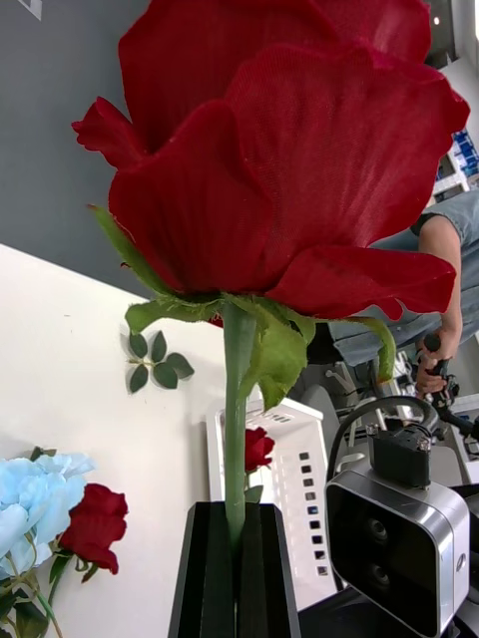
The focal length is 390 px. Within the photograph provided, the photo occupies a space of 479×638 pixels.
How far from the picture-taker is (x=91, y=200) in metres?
1.736

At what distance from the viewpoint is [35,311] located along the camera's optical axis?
457mm

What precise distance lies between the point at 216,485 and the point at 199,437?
0.086m

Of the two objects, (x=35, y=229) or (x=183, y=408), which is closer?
(x=183, y=408)

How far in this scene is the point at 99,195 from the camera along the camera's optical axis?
70.57 inches

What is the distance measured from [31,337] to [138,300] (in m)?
0.204

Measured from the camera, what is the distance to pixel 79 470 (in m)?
0.352

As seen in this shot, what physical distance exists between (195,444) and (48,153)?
4.893 feet

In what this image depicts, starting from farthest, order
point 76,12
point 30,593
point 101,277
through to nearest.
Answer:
point 76,12, point 101,277, point 30,593

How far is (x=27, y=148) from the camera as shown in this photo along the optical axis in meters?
1.514

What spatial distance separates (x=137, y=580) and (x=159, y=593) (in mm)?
42

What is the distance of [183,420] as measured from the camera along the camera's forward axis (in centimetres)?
62.5

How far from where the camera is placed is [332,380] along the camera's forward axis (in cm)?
366.6

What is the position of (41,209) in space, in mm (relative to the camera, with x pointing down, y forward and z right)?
(-417, 1478, -745)

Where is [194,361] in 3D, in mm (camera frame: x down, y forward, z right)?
(76, 701, -77)

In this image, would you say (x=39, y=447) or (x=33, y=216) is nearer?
(x=39, y=447)

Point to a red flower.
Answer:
(279,150)

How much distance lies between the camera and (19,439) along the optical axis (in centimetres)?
39.4
